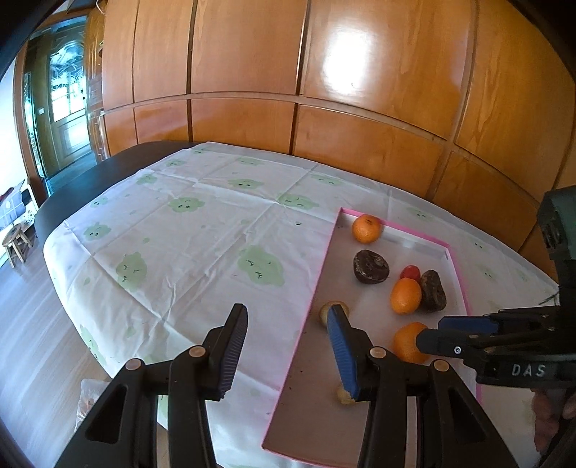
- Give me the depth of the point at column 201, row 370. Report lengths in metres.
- It's roughly 0.068 metres from the lens.
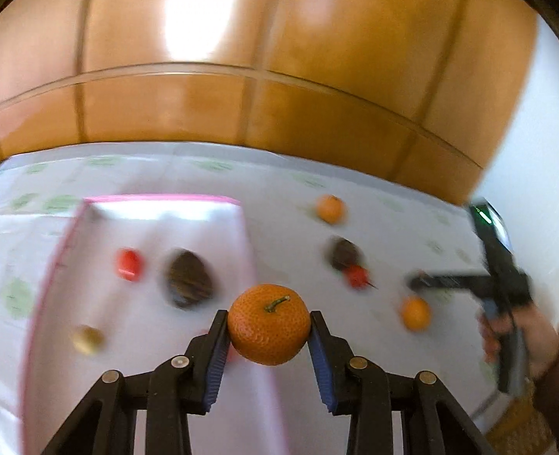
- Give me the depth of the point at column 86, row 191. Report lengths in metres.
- It's roughly 0.259 metres from the lens.
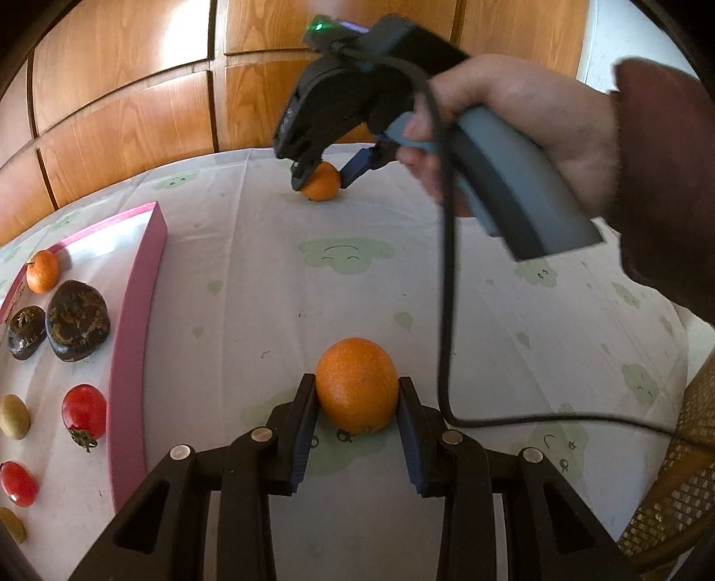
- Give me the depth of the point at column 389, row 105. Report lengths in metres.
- It's roughly 0.114 metres from the lens.
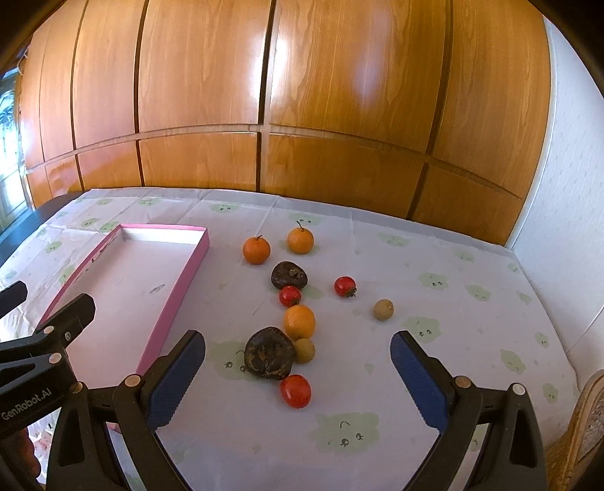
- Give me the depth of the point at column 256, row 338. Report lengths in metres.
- It's roughly 0.209 metres from the lens.
